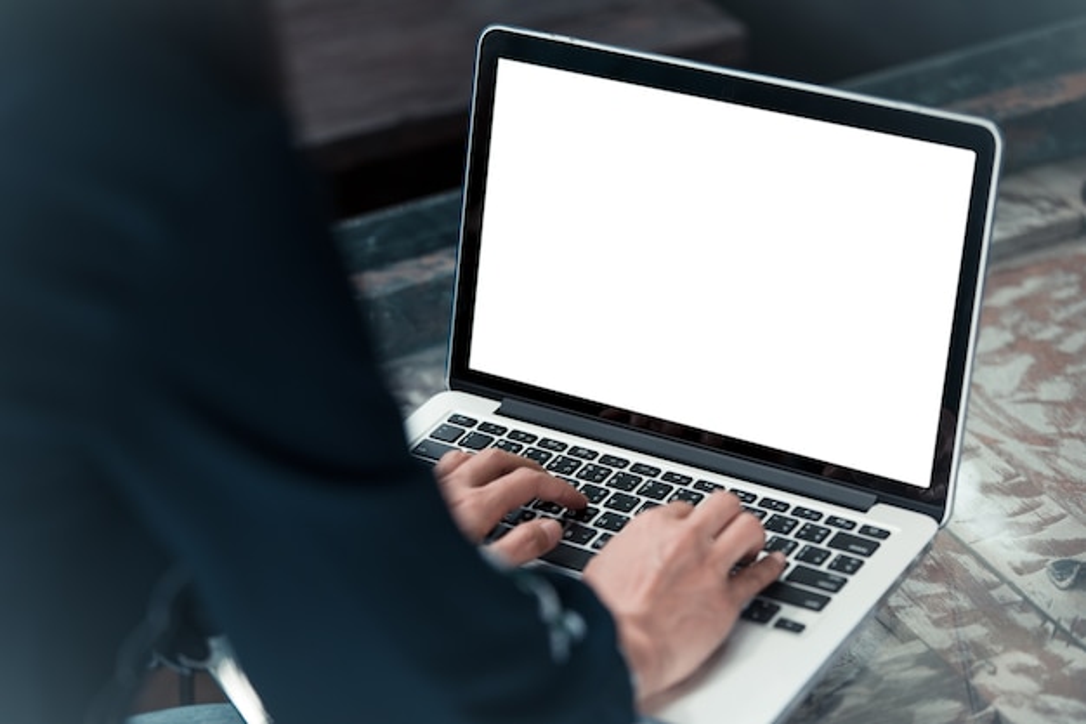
Input: length the laptop hinge please
Output: 0.22 meters
Input: Please, the length of the laptop keyboard?
Output: 0.26 meters
Input: How far into the scene is the laptop keyboard, counting from the camera?
Output: 1.42 meters
